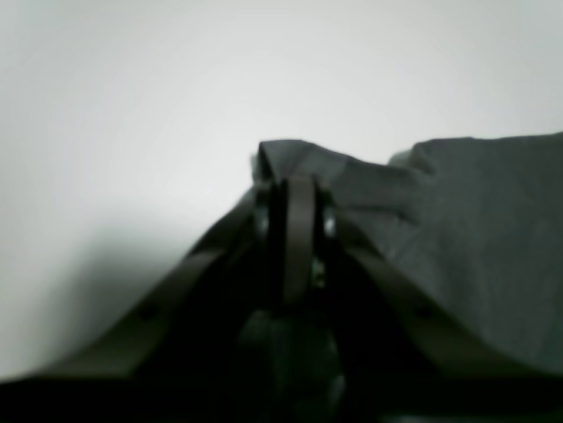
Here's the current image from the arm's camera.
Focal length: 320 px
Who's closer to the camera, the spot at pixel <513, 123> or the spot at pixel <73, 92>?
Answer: Closer: the spot at pixel <73, 92>
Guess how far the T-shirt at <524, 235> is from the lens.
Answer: 15.5 cm.
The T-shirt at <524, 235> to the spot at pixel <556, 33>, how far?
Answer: Just about 12.4 cm.
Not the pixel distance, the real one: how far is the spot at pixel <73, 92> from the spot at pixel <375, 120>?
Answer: Close to 13.8 cm.
